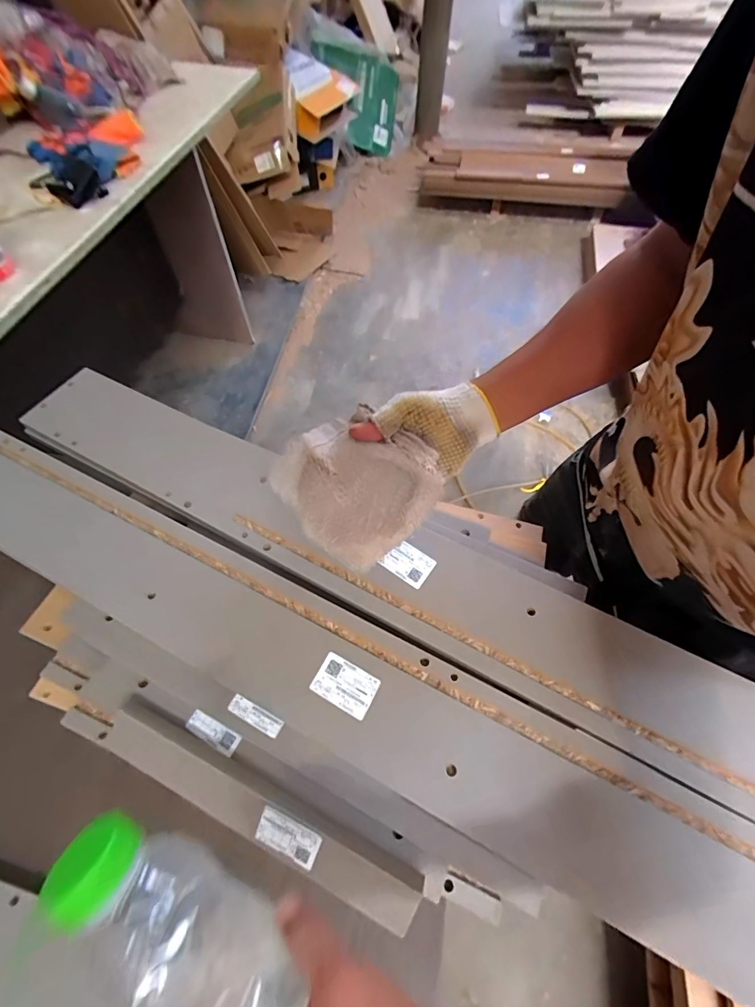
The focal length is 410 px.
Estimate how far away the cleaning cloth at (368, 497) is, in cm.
41.2
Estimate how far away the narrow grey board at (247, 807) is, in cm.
39.3
